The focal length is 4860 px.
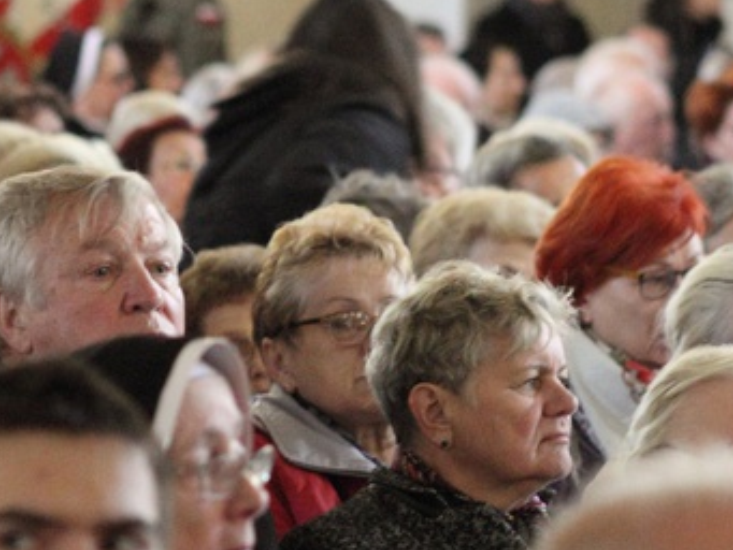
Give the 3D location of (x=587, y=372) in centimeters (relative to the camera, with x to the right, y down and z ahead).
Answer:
(45, 20, 984)

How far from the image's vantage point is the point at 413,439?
313 inches

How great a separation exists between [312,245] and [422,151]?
153 inches

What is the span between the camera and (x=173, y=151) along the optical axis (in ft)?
45.3

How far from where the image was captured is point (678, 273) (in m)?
10.2

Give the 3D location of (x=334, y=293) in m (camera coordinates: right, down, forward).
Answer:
(-0.06, 0.03, 8.75)

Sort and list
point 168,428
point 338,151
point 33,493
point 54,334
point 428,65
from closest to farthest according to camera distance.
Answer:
point 33,493 → point 168,428 → point 54,334 → point 338,151 → point 428,65

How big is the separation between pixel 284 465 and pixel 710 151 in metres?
8.93

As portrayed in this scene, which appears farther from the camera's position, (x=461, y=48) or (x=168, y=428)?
(x=461, y=48)

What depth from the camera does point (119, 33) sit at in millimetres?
22853

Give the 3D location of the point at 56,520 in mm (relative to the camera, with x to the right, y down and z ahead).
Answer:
(-281, 224, 4410)

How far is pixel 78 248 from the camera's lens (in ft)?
25.9

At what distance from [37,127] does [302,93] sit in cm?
275

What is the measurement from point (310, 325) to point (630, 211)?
1.62 metres

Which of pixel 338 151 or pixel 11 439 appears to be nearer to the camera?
pixel 11 439

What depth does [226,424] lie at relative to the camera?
551 cm

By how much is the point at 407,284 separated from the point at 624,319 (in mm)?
1212

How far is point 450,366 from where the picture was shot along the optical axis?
791 cm

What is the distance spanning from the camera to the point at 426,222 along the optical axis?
10617 millimetres

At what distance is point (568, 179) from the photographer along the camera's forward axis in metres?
12.6

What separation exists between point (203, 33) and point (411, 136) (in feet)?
35.1

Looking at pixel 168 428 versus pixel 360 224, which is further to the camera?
pixel 360 224

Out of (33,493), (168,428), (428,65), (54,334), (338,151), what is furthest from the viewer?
(428,65)
